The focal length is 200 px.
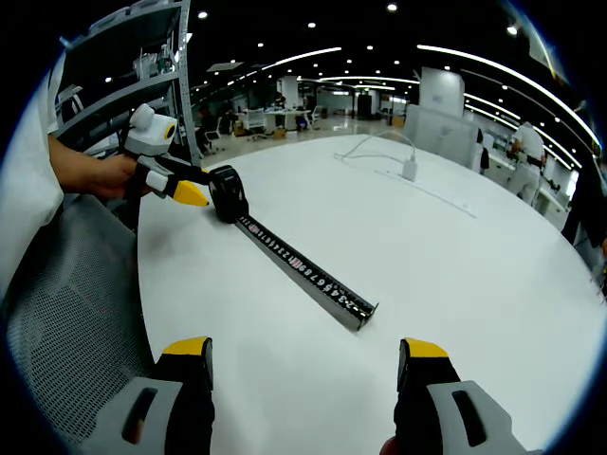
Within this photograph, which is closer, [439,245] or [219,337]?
[219,337]

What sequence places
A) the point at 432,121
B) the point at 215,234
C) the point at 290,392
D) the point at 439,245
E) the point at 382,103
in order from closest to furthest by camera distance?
1. the point at 290,392
2. the point at 439,245
3. the point at 215,234
4. the point at 432,121
5. the point at 382,103

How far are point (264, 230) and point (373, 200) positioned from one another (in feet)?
0.630

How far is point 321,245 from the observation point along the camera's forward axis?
24.9cm

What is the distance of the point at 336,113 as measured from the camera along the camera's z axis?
4.943 meters

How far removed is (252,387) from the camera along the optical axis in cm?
12.5

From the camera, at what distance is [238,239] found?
0.888 feet

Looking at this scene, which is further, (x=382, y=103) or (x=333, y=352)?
(x=382, y=103)

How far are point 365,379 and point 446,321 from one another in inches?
4.07

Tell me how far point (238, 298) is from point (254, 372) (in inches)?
3.14

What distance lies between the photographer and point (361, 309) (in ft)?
0.558

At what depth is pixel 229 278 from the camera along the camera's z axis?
21.2cm

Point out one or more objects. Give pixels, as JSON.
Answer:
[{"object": "mesh chair", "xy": [57, 314]}]

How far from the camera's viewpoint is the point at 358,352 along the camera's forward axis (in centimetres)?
14.7

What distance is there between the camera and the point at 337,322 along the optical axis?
0.559ft

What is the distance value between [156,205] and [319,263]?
1.547 feet

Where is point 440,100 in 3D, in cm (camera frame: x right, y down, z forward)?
(250.5, -259.0, 241.1)

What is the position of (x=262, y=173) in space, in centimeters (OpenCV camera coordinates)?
(-10.7, -16.4, 47.1)
